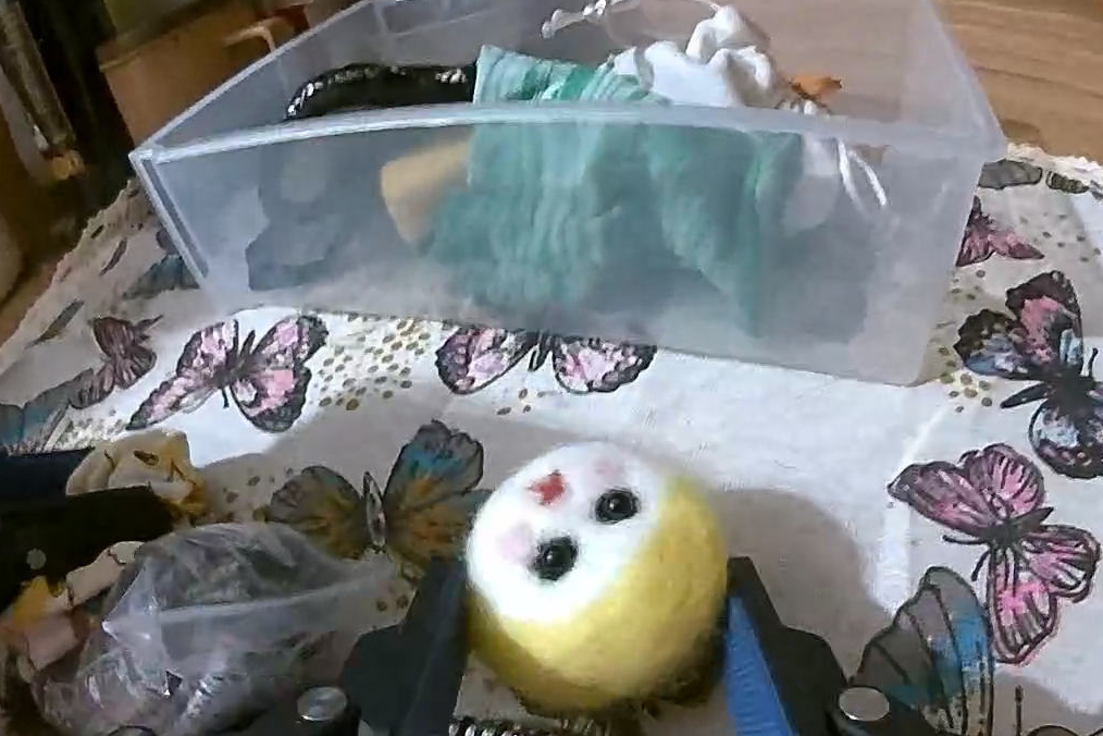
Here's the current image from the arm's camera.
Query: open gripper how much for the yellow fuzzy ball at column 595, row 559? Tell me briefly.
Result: Roughly 4.2 cm.
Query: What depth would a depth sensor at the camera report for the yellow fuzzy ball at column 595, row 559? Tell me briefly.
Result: Approximately 10.2 cm.
